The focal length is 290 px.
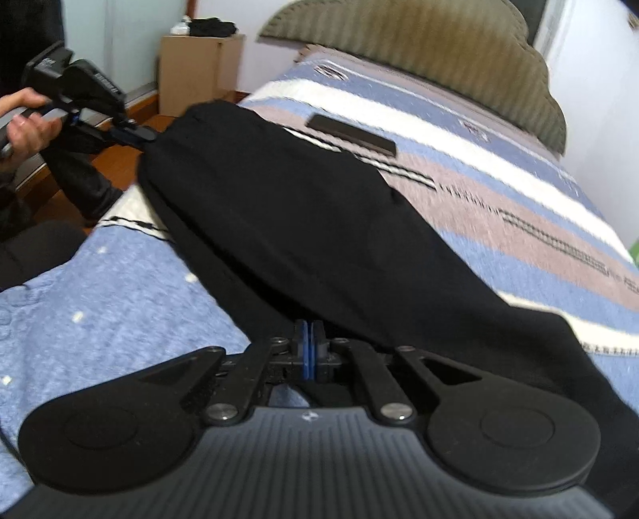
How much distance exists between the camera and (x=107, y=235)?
220 mm

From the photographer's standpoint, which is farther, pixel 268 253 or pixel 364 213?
pixel 364 213

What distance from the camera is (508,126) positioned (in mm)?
1275

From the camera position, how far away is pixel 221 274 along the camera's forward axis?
20.7cm

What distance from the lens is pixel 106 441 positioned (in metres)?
0.039

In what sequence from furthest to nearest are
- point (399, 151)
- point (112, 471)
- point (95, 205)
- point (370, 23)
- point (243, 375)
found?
1. point (370, 23)
2. point (95, 205)
3. point (399, 151)
4. point (243, 375)
5. point (112, 471)

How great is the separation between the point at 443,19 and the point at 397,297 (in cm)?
182.7

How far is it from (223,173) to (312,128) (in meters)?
0.248

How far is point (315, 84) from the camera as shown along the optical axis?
70.5cm

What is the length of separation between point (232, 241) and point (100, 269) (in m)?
0.109

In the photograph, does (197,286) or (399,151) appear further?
(399,151)

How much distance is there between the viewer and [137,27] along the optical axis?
102.8cm

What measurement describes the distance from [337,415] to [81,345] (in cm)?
16.5

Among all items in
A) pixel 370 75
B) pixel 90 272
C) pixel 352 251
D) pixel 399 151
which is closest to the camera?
pixel 90 272

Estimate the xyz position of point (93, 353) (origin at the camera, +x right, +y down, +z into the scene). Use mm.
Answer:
(-126, 59, 136)

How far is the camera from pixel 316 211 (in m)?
0.271

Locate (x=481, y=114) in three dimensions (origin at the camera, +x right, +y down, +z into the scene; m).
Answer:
(0.880, -0.703, 1.213)

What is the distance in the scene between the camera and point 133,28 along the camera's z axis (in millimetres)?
1001

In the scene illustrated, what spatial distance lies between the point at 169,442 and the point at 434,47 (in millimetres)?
1940

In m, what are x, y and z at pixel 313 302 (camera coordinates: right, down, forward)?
(0.003, 0.030, 0.184)

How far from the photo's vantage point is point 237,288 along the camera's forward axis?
0.201 meters

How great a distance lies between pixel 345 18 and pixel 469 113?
90.5cm

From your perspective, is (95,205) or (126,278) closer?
(126,278)
